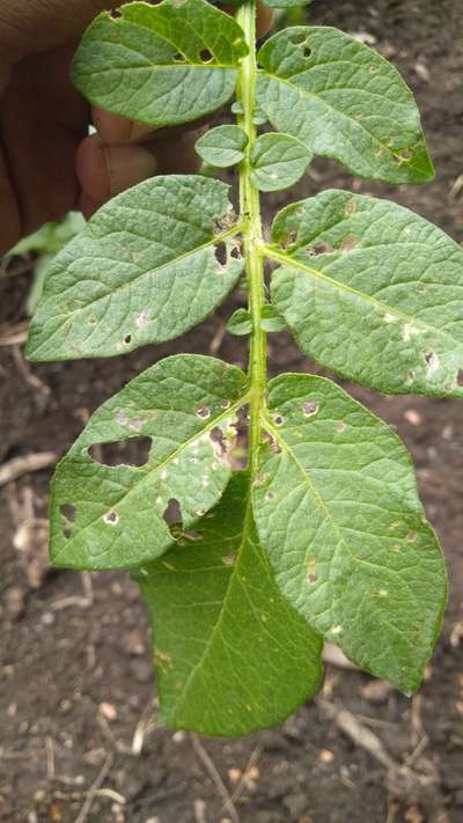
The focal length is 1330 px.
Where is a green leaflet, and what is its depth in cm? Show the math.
Position in the image: (348, 529)
Opposite edges: (288, 376), (411, 691)
Apparent size = √((411 − 288)² + (691 − 376)²) = 338 px
Real size ≈ 6.8 cm
Depth = focal length × real size / apparent size = 1330 × 6.8 / 338 = 26.8 cm
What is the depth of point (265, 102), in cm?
28.8
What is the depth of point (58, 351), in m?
0.272
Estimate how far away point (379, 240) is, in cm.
27.4
